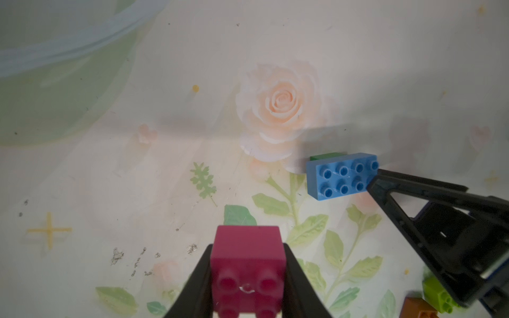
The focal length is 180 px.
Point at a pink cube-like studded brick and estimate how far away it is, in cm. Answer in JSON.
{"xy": [248, 259], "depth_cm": 7.2}
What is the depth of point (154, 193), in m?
0.17
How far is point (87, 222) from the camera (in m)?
0.17
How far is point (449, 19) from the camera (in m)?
0.21
